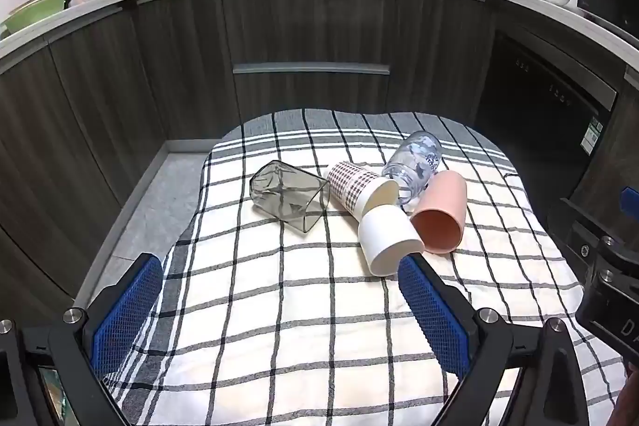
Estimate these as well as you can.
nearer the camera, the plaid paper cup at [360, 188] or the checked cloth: The checked cloth.
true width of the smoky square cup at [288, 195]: 4.7 inches.
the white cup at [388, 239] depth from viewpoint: 11.1 inches.
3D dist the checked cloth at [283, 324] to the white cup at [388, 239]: 5.6 inches.
